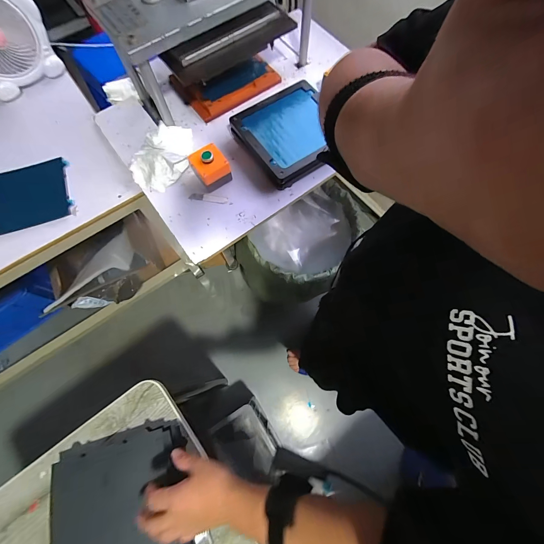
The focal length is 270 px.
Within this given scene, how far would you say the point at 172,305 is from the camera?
124.0cm

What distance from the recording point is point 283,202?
2.156 feet

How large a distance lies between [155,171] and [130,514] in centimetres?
64.3

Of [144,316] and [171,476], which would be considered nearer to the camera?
[171,476]

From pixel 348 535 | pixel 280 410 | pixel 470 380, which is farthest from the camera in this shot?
pixel 280 410

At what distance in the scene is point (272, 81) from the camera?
0.76 metres

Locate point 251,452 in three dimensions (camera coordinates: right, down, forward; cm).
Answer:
(-7.4, 62.7, 96.4)

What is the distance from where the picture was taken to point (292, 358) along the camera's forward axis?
112.7 cm

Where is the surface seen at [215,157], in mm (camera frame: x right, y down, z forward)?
(-128, -257, 612)

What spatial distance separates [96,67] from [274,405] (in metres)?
1.49

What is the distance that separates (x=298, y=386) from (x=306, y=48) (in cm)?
117.3

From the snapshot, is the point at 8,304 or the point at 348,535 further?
the point at 8,304

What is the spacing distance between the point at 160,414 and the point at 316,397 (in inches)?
30.70

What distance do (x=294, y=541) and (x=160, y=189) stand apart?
0.68 m

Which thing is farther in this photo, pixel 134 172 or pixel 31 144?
pixel 31 144

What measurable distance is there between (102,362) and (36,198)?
798mm

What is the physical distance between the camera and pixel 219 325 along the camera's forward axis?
1.18m

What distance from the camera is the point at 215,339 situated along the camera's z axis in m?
1.15

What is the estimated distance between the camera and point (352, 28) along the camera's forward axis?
925mm

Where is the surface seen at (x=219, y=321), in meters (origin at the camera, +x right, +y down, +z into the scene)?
(-0.228, 0.214, 1.183)

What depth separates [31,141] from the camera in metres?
0.73

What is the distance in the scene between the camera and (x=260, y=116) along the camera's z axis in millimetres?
670

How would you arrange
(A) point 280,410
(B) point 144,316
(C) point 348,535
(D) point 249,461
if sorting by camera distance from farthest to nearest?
(B) point 144,316 > (A) point 280,410 > (D) point 249,461 > (C) point 348,535
